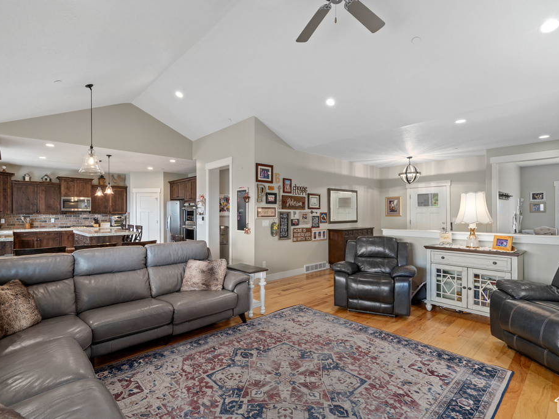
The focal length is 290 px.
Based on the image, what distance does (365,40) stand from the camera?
329 cm

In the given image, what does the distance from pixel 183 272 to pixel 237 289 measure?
686mm

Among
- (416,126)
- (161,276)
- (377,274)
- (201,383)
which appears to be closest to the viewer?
(201,383)

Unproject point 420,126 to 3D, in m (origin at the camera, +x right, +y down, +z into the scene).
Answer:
(2.21, -1.31, 4.68)

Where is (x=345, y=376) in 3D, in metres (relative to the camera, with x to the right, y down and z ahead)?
(0.51, 1.32, 2.32)

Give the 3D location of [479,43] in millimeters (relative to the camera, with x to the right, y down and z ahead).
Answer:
(2021, -1679, 3044)

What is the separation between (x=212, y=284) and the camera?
3295mm

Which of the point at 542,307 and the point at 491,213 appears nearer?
the point at 542,307

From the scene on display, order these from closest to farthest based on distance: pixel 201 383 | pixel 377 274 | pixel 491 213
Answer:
1. pixel 201 383
2. pixel 377 274
3. pixel 491 213

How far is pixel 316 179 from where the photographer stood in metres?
6.57

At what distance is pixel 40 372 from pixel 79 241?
6171mm

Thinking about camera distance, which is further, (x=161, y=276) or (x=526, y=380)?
(x=161, y=276)

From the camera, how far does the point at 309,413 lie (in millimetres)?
1888

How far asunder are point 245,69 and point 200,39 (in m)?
0.68

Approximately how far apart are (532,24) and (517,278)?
8.45ft

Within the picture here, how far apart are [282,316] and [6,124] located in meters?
5.40

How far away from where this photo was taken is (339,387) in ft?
7.16

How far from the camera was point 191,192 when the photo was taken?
24.5ft

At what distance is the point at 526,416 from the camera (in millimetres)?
1916

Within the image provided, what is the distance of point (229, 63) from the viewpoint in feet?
13.3

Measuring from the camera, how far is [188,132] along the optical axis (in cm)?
656

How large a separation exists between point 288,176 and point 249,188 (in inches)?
38.9

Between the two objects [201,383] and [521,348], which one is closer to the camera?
[201,383]
